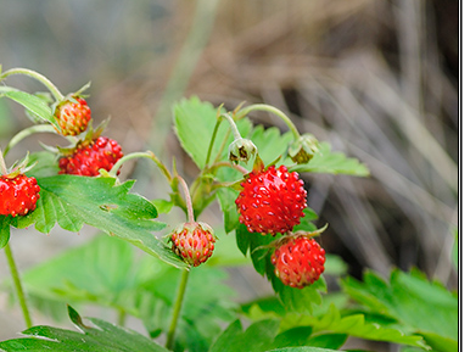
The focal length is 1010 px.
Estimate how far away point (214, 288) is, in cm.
24.1
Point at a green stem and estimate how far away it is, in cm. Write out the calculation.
Pixel: (17, 284)
Edge pixels: (6, 244), (29, 325)
Size in the image = sqrt((29 - 6)^2 + (325 - 244)^2) = 84 px
Real size: about 1.7 cm
Distance = focal length * real size / size in the image = 1010 * 1.7 / 84 = 20.4 cm
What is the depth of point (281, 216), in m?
0.184
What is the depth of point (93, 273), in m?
0.267
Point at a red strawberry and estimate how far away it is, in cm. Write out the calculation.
Pixel: (272, 200)
Edge pixels: (240, 219), (301, 180)
Size in the image = sqrt((301 - 240)^2 + (219 - 180)^2) = 72 px
Real size: about 1.3 cm
Distance = focal length * real size / size in the image = 1010 * 1.3 / 72 = 18.2 cm
